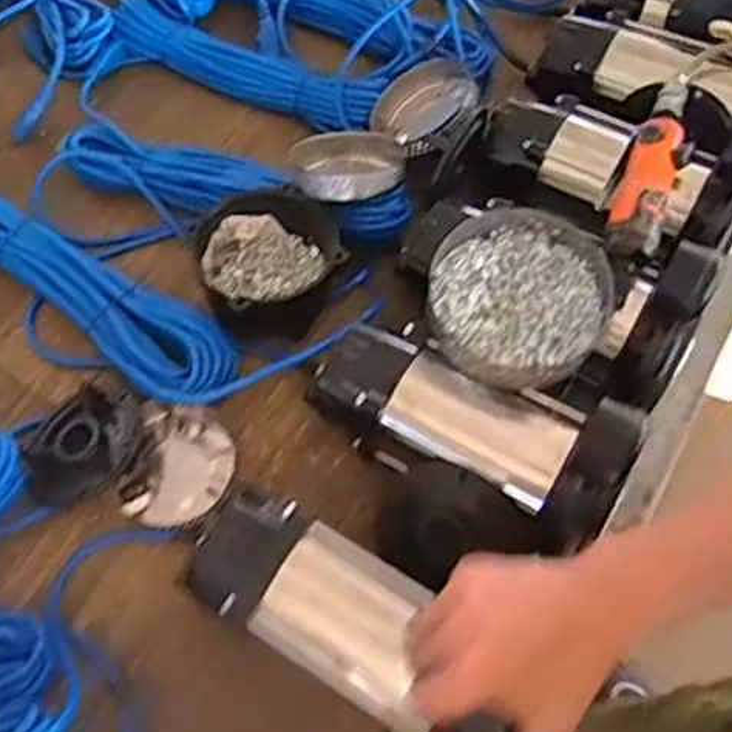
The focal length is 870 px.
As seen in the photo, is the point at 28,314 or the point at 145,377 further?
the point at 28,314

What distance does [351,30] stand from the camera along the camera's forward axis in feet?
3.105

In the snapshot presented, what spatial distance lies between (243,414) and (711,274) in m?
0.383

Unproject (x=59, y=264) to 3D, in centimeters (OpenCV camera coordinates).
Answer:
(-27.8, -9.1, 76.7)

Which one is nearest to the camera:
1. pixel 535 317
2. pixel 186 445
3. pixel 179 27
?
pixel 535 317

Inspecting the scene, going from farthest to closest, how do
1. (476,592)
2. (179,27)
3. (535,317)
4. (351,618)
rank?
1. (179,27)
2. (535,317)
3. (351,618)
4. (476,592)

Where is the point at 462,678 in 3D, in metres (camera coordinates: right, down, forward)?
(0.051, 0.167, 0.485)

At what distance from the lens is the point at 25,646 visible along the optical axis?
0.610m

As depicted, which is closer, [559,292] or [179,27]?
[559,292]

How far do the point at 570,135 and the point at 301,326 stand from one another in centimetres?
30.5

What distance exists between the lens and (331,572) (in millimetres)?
610

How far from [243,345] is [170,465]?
13.0 cm

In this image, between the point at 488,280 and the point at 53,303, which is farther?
the point at 53,303

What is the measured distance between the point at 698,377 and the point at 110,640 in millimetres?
533

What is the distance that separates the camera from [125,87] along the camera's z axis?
0.941 m

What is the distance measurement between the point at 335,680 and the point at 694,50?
0.677m

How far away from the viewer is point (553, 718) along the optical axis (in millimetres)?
491

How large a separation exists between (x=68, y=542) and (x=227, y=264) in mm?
279

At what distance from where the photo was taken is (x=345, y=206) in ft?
2.548

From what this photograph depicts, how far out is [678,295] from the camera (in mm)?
665

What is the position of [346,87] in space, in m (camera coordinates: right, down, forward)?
(-0.020, -0.287, 0.879)

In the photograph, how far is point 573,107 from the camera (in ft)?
2.689

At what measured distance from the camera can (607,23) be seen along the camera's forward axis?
2.846ft
